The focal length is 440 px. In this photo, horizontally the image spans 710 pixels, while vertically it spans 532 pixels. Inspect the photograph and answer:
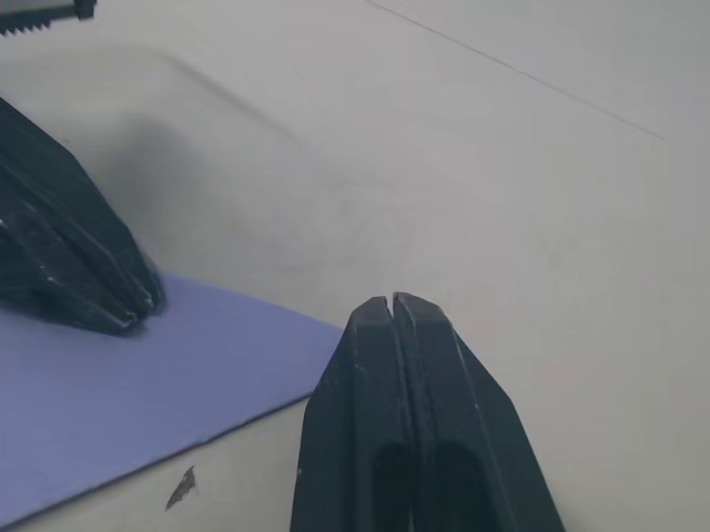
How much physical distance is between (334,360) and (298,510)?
0.084 ft

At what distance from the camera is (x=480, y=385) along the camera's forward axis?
0.068m

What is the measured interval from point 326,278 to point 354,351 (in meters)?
0.058

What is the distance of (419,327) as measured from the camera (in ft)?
0.247

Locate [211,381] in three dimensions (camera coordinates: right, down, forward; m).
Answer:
(-0.033, 0.027, 0.099)

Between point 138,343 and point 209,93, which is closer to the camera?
point 138,343

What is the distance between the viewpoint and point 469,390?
65mm

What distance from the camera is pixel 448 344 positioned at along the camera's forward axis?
0.073 m

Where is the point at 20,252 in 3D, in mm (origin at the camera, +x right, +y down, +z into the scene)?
(-71, -2, 91)

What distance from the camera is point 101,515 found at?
3.26 inches

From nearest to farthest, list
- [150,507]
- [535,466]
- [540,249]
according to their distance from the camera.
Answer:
[535,466] → [150,507] → [540,249]

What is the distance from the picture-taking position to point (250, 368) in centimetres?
10.2

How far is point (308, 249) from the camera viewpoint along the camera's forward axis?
134 millimetres

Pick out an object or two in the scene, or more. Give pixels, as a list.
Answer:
- paper (133, 399)

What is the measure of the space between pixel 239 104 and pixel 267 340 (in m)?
0.120

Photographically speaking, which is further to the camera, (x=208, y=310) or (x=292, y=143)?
(x=292, y=143)

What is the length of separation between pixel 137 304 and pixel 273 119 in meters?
0.108

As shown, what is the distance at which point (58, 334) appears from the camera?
0.101 metres
